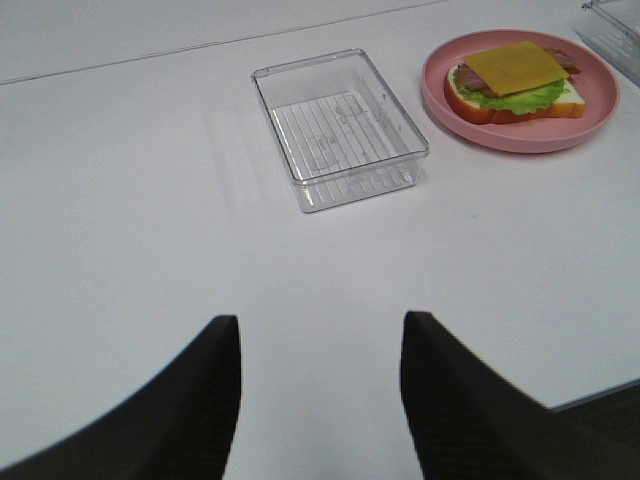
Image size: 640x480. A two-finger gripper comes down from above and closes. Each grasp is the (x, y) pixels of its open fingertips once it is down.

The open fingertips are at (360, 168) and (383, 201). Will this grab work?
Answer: Yes

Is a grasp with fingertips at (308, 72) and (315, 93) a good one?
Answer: Yes

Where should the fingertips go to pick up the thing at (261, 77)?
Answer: [[266, 150], [287, 145]]

